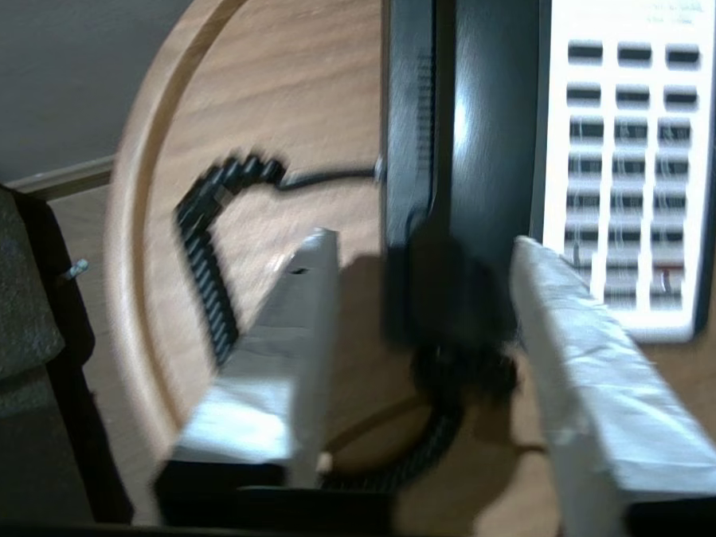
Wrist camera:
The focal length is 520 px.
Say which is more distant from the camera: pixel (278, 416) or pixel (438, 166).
pixel (438, 166)
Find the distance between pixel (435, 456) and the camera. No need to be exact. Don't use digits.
ten inches
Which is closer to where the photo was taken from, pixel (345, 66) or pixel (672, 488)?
pixel (672, 488)
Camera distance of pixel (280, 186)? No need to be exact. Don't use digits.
ten inches
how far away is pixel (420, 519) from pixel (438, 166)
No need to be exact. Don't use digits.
seven inches
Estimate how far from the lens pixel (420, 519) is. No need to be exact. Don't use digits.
ten inches
